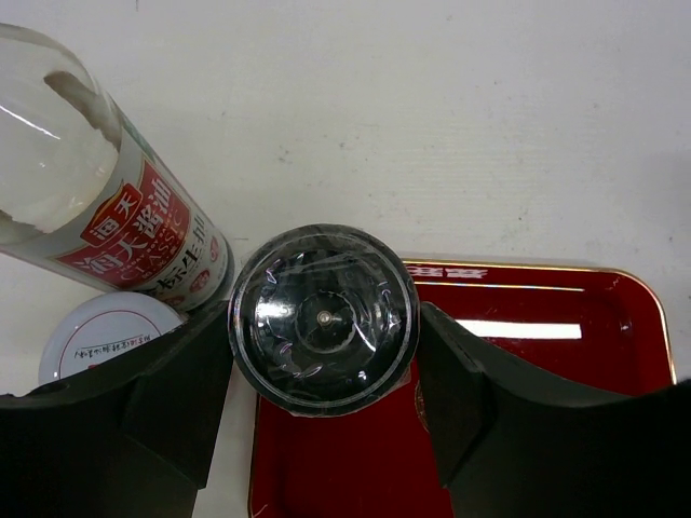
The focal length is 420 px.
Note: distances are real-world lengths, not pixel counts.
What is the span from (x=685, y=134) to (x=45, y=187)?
15.57 inches

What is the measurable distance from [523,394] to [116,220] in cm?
13.5

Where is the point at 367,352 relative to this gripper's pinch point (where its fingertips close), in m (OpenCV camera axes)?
(0.014, 0.011, -0.017)

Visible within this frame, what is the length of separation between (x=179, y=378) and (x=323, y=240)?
6.5 cm

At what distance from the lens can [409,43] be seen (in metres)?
0.33

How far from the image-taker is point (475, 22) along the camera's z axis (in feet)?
1.10

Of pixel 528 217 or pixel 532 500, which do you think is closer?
pixel 532 500

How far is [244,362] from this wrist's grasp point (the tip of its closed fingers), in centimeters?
3.2

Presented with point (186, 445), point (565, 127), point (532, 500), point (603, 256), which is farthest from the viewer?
point (565, 127)

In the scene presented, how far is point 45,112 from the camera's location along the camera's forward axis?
11.8 centimetres

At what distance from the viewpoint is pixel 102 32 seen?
334mm

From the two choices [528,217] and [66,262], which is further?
[528,217]

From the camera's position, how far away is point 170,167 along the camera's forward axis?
0.30 m

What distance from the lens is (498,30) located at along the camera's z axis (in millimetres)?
333

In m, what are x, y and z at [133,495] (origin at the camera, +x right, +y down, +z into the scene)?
(-0.038, 0.043, 0.077)

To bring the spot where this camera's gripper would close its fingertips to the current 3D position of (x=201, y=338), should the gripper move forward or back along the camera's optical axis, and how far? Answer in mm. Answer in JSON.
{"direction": "back", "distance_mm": 39}

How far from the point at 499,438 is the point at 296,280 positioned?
8.3 centimetres

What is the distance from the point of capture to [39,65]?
121 mm

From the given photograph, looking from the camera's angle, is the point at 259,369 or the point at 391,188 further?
the point at 391,188

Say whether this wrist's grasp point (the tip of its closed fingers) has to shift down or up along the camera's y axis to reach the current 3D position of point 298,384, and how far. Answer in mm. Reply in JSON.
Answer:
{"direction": "down", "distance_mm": 21}

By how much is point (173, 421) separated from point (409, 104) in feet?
0.94

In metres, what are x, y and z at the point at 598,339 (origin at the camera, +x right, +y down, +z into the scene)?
(0.166, 0.047, 0.265)

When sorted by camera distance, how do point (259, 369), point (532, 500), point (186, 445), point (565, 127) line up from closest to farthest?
point (532, 500) → point (186, 445) → point (259, 369) → point (565, 127)

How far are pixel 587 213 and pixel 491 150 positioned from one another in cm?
7.9

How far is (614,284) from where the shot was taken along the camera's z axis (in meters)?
0.26

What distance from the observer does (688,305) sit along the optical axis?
273 millimetres

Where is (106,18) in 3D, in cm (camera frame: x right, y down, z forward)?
(-18.8, -20.0, 33.8)
